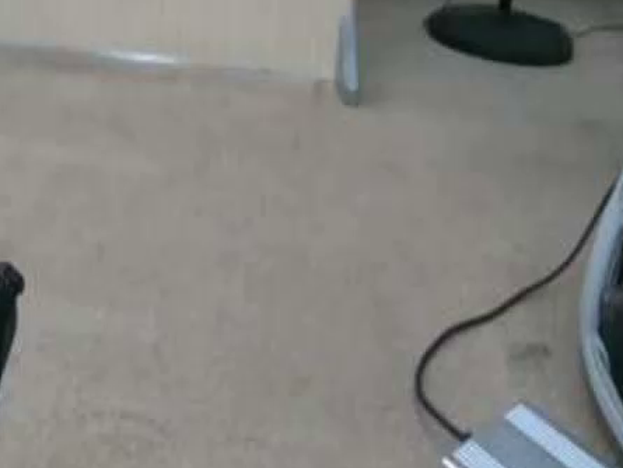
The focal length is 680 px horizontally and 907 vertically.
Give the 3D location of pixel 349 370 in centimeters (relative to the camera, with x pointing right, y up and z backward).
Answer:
(3.8, -10.7, -71.8)

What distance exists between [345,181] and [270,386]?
1.531ft

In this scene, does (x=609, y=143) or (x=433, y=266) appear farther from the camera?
(x=609, y=143)

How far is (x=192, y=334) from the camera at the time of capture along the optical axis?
73.9cm

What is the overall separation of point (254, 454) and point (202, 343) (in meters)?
0.15

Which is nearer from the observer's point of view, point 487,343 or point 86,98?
point 487,343

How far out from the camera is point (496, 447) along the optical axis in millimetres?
575

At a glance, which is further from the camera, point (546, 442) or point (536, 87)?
point (536, 87)

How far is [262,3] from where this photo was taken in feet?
4.84

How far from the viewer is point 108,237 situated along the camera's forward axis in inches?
34.91

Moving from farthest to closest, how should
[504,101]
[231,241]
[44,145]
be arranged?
1. [504,101]
2. [44,145]
3. [231,241]

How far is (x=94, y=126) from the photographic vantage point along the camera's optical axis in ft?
3.86

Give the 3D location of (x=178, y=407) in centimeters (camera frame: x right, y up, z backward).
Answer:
(-12.8, -12.3, -64.2)

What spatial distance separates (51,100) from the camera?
125.2 cm

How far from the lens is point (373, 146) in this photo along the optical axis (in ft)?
4.07

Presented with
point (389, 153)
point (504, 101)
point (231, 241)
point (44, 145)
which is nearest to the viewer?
point (231, 241)

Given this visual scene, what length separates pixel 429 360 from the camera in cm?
74.6

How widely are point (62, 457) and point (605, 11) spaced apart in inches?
92.40

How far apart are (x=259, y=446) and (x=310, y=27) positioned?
100.0cm

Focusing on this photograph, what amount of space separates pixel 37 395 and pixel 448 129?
3.039 ft

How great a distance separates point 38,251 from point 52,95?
1.618 feet

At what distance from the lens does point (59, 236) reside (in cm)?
88.0

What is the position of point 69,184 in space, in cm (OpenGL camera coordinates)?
(-35.8, 5.5, -99.5)
